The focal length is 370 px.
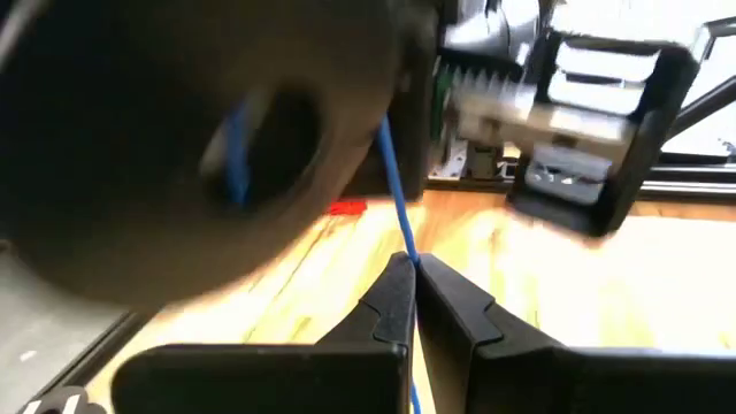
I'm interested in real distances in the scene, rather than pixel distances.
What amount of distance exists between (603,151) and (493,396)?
9.3cm

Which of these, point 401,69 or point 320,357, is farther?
point 401,69

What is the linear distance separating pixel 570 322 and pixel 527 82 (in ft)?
1.001

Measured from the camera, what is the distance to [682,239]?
41.2 centimetres

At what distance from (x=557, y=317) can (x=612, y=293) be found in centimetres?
6.6

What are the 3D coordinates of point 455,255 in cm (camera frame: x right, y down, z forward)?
(10.1, 5.4, 44.6)

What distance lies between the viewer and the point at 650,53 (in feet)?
0.322

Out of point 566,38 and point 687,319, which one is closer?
point 566,38

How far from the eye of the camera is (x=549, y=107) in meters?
0.118

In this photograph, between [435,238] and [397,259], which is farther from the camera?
[435,238]

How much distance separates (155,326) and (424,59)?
444mm

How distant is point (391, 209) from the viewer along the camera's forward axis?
542 mm

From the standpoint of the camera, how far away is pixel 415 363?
33.8cm

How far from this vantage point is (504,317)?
6.6cm

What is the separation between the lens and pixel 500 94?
4.92 inches

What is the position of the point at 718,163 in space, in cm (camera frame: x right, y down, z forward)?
(44.8, -6.1, 47.5)

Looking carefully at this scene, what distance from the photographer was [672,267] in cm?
38.4

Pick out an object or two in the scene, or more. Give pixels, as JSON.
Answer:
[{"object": "cord", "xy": [406, 232]}, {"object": "spool", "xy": [240, 150]}]
